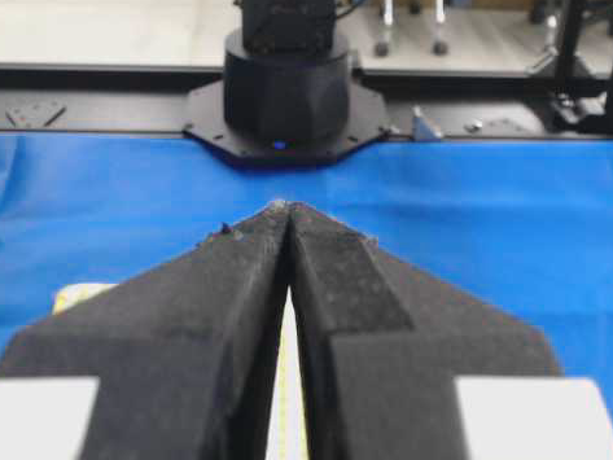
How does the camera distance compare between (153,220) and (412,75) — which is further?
(412,75)

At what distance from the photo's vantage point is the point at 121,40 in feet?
10.323

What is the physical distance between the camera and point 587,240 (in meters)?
0.659

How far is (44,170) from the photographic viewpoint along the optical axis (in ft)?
2.360

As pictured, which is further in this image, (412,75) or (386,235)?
(412,75)

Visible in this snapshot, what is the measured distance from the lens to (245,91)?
28.60 inches

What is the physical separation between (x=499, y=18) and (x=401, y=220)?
2.978 meters

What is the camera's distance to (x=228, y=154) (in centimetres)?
73.4

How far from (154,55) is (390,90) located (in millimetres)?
2307

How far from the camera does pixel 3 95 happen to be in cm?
85.4

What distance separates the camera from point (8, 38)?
313.4 centimetres

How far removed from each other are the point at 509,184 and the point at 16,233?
41.9cm

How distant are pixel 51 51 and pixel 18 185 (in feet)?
8.269

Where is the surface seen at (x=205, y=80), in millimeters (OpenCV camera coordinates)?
(-108, -159, 871)

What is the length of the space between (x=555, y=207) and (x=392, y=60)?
2396 mm

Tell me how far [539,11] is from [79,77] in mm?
2919

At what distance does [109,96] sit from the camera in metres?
0.864

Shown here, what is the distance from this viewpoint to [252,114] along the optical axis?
0.737 m

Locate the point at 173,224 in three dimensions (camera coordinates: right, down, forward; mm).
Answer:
(-108, -4, 662)

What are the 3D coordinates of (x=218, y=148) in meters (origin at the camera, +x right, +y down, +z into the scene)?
(-0.080, -0.074, 0.741)
